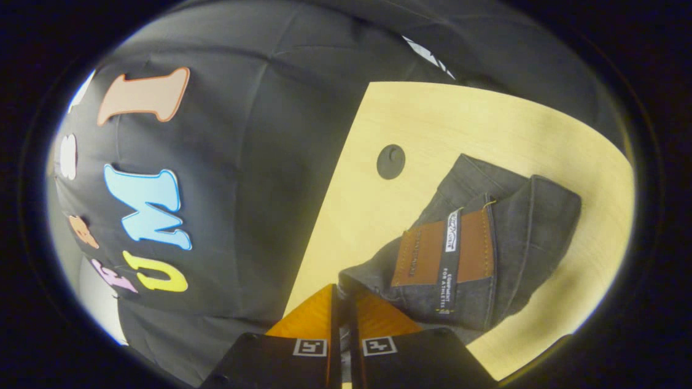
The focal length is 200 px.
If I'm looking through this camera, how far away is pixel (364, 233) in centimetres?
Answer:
Roughly 34.5 cm.
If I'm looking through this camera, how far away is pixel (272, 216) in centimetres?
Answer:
Roughly 59.3 cm.
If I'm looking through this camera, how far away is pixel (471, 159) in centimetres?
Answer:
Roughly 19.3 cm.
